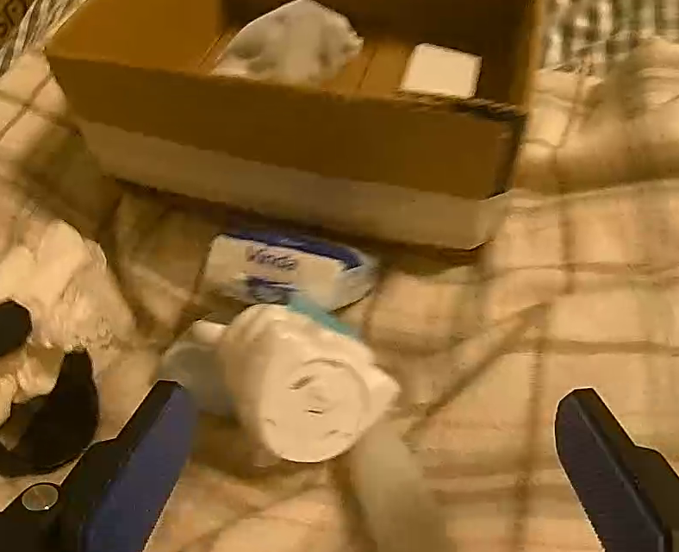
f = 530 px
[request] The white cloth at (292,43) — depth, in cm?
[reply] Around 25.9 centimeters
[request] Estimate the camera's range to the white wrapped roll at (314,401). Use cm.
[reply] Around 15.6 centimeters
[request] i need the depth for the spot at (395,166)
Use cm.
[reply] Around 20.1 centimeters
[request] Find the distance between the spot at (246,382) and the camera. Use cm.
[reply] Around 15.3 centimeters
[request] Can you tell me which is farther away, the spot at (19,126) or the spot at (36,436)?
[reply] The spot at (19,126)
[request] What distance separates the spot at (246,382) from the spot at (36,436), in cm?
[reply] Around 13.4 centimeters
